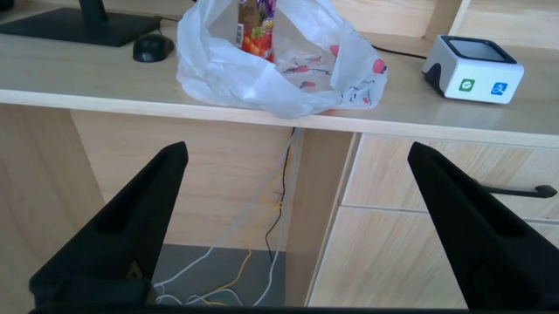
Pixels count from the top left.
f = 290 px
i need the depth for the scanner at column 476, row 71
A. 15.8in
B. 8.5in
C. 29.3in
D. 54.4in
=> A. 15.8in
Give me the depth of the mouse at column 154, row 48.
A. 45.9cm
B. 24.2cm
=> A. 45.9cm
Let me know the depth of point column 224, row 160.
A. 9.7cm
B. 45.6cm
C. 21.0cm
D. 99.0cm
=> D. 99.0cm
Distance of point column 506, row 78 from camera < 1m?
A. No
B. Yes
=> B. Yes
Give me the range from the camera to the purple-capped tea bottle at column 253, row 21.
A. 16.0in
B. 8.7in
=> A. 16.0in
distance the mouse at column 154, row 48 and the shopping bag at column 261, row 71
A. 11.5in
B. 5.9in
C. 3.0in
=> A. 11.5in
